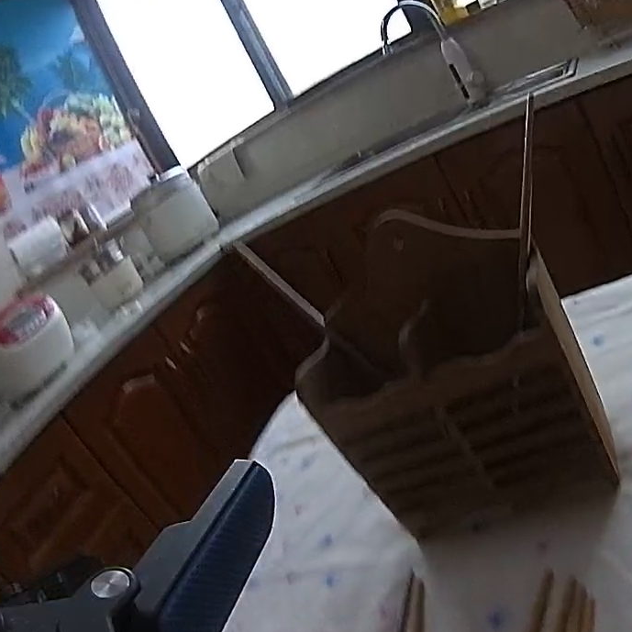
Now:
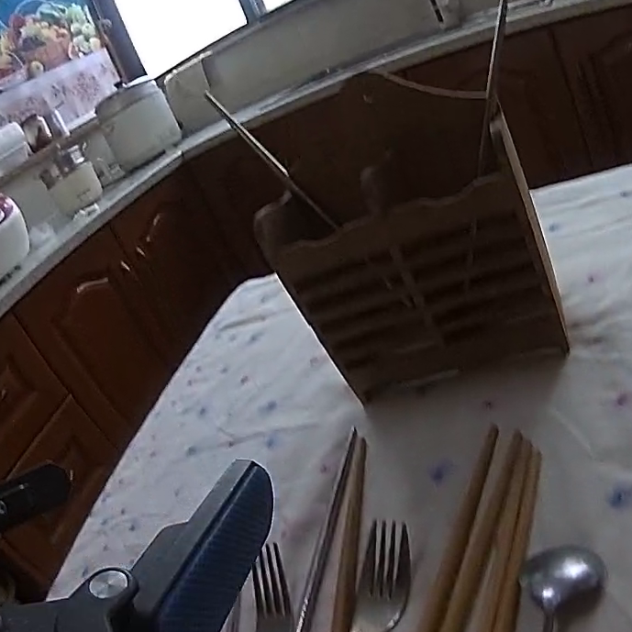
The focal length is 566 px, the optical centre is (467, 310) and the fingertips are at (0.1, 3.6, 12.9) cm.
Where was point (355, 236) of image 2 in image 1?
[397, 398]
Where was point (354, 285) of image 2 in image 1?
[401, 440]
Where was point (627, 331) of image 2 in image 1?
out of view
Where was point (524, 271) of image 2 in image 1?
[569, 418]
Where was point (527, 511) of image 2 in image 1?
out of view
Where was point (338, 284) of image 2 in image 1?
[386, 439]
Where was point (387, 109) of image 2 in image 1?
[419, 254]
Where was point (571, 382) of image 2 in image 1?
[622, 520]
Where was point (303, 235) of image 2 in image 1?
[345, 390]
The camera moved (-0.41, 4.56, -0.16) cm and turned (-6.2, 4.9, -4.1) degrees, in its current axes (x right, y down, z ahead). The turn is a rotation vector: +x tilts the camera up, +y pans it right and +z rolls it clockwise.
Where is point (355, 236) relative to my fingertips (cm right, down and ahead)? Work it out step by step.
Match in image 1: (397, 398)
Lens distortion: small
With the camera's turn undone = (397, 398) rotated by (6.2, -4.9, 4.1) degrees = (344, 330)
Parallax in y = 330 - 236 = 94 px
Pixels from centre = 330 - 310 = 20 px
Depth = (focal length × move down - pixels from centre × move ahead) / parallax = (566 × 4.56 - 20 × (-0.16)) / 94 = (2580.96 - (-3.2)) / 94 = 2584.16 / 94 = 27.5 cm
Right of the camera ≈ -5.6 cm
Down from the camera ≈ -3.7 cm
From the fingertips = (right, down, depth) - fingertips = (-5.6, -3.7, 27.5) - (0.1, 3.6, 12.9) = (-5.7, -7.3, 14.6) cm
Between the fingers? no
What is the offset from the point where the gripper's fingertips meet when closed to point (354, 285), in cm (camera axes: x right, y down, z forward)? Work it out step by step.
Match in image 1: (401, 440)
Lens distortion: small
With the camera's turn undone = (401, 440) rotated by (6.2, -4.9, 4.1) degrees = (346, 372)
Parallax in y = 372 - 285 = 87 px
Pixels from centre = 372 - 310 = 62 px
Depth = (focal length × move down - pixels from centre × move ahead) / parallax = (566 × 4.56 - 62 × (-0.16)) / 87 = (2580.96 - (-9.92)) / 87 = 2590.88 / 87 = 29.8 cm
Right of the camera ≈ -6.1 cm
Down from the camera ≈ -1.3 cm
From the fingertips = (right, down, depth) - fingertips = (-6.1, -1.3, 29.8) - (0.1, 3.6, 12.9) = (-6.2, -4.9, 16.9) cm
Between the fingers? no
